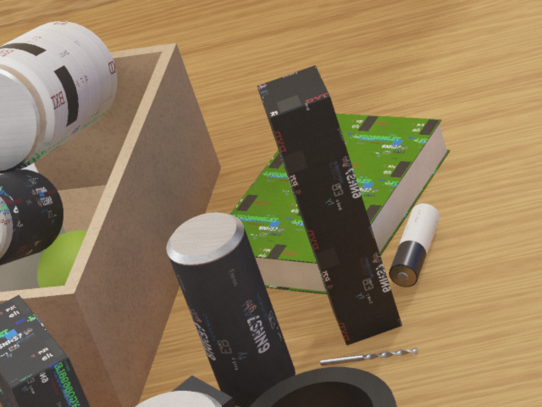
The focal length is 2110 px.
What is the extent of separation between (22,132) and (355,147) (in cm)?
26.2

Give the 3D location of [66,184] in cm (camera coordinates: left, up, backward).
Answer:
(16.6, 1.5, -171.6)

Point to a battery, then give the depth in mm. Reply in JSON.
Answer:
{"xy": [414, 245], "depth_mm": 1498}

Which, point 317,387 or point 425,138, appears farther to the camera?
point 425,138

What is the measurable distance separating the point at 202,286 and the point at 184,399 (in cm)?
10.9

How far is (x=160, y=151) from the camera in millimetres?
1565

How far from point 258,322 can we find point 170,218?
0.198m

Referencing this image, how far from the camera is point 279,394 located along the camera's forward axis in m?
1.361

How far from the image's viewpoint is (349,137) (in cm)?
161.5

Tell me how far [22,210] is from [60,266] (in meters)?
0.074

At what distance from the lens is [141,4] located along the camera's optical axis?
1947 millimetres

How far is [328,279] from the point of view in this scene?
1427 mm

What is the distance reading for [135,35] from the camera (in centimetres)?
190.3

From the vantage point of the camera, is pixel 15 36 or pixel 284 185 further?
pixel 15 36

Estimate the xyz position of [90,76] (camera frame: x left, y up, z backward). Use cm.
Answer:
(13.5, 9.4, -157.4)

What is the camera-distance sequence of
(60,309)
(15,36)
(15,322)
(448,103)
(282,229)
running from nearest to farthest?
(15,322) → (60,309) → (282,229) → (448,103) → (15,36)

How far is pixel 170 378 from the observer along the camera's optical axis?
1486 mm

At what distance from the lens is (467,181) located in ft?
5.174
